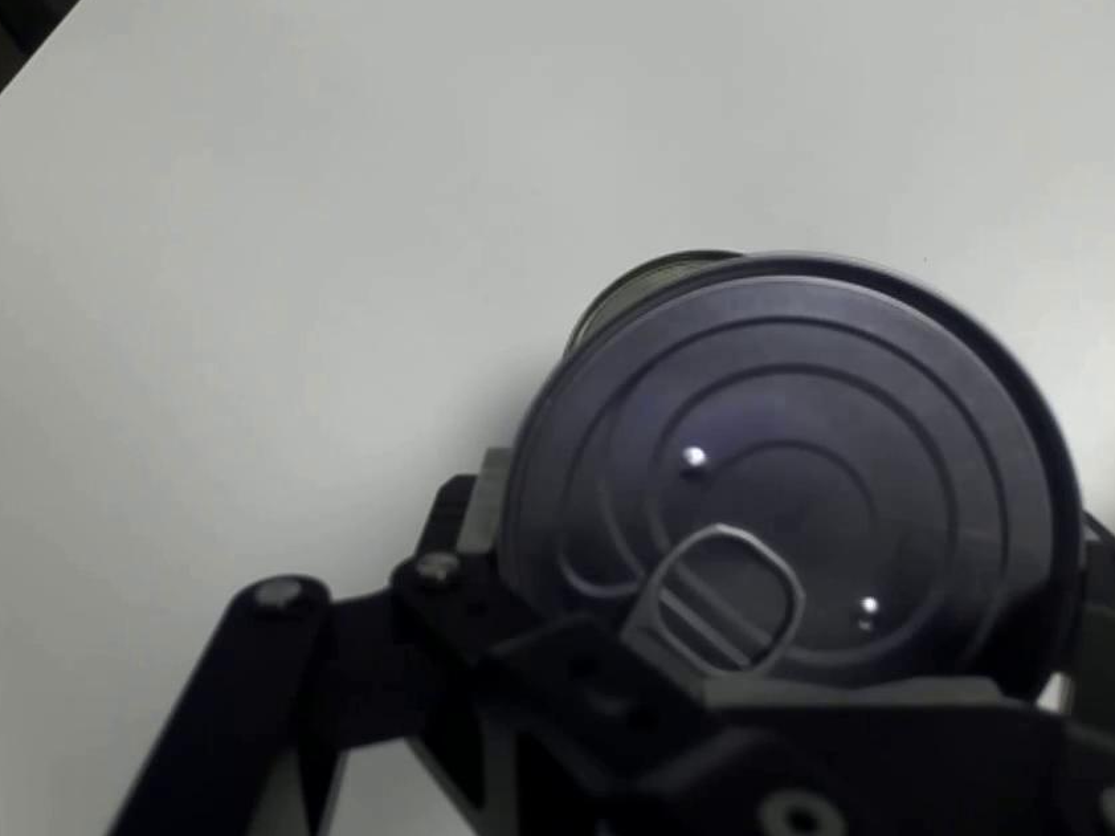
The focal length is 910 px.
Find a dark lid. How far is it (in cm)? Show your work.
Pixel: (793, 419)
Edges: (517, 445), (1075, 492)
Size in the image = sqrt((1075 - 517)^2 + (492 - 445)^2) = 560 px
Real size ≈ 8.2 cm
Depth = focal length * real size / size in the image = 910 * 8.2 / 560 = 13.3 cm
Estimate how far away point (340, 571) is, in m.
0.34
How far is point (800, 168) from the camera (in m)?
0.35
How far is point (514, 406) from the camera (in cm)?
34.7
